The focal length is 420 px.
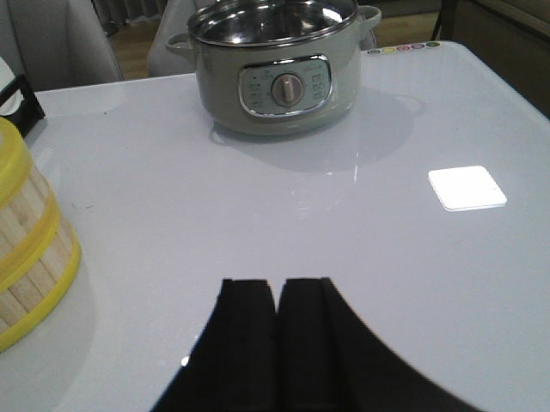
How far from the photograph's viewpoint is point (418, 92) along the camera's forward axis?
26.59 inches

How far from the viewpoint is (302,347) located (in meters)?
0.090

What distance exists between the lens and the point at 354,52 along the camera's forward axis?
0.576 metres

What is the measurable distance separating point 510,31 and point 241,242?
1191 mm

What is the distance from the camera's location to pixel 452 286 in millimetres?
380

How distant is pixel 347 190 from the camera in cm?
49.7

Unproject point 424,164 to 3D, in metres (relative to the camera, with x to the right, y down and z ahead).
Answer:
(0.188, -0.039, 0.525)

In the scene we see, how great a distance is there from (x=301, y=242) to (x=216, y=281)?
0.308 ft

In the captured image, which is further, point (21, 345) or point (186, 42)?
point (186, 42)

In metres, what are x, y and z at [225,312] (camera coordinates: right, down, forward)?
(-0.011, 0.027, 0.099)

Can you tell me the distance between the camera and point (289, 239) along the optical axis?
1.447 feet

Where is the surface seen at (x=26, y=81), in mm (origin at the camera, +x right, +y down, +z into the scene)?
(-405, -190, 704)

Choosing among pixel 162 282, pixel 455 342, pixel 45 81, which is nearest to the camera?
pixel 455 342

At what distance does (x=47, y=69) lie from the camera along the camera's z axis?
91.8 cm

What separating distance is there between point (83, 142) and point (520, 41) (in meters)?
1.175

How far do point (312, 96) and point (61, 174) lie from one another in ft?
1.193

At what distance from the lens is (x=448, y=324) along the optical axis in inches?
13.89

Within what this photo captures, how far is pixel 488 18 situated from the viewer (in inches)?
52.75

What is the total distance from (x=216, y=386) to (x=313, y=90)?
1.646 feet

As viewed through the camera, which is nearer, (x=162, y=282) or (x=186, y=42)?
(x=162, y=282)

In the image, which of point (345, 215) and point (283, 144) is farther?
point (283, 144)

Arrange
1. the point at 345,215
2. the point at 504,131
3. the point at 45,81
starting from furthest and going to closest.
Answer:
the point at 45,81
the point at 504,131
the point at 345,215

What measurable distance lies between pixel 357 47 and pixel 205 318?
1.356 feet
